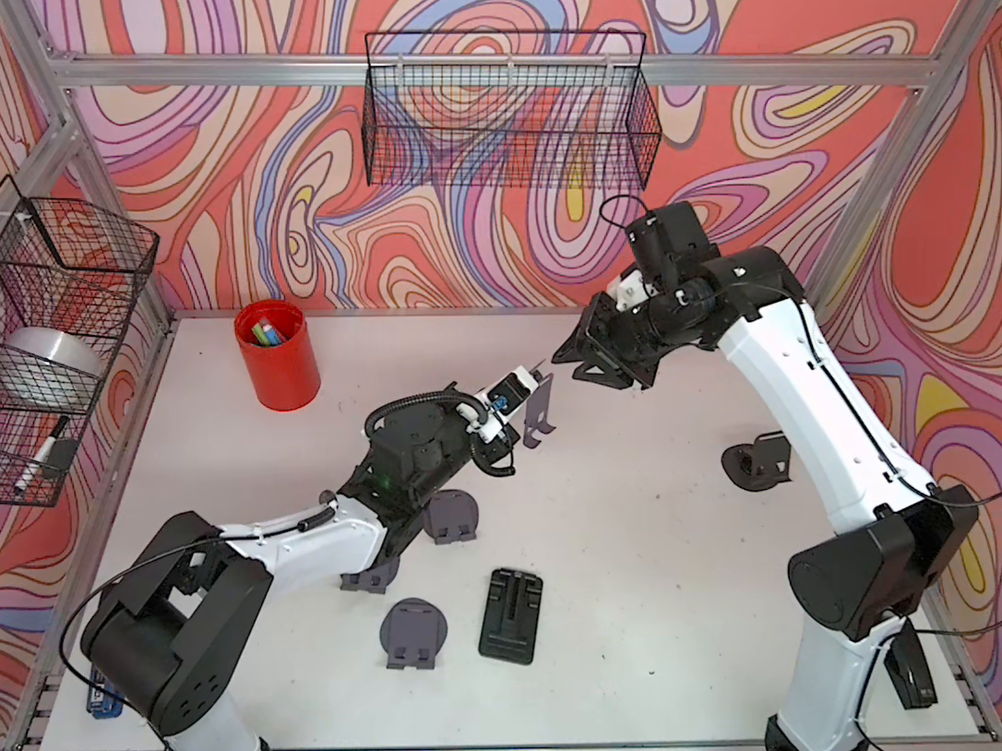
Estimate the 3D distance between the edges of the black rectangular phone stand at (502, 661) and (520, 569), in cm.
11.3
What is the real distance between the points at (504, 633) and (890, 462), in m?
0.505
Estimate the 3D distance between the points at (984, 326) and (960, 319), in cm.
3.9
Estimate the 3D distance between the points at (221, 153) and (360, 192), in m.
0.215
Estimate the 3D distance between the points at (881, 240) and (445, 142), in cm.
69.9
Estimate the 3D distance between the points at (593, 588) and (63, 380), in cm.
69.3
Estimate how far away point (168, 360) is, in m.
1.162
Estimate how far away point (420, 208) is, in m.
1.110
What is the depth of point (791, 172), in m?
1.057
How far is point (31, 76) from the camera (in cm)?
89.0
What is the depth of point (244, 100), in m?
0.961
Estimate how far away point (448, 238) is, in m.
1.156
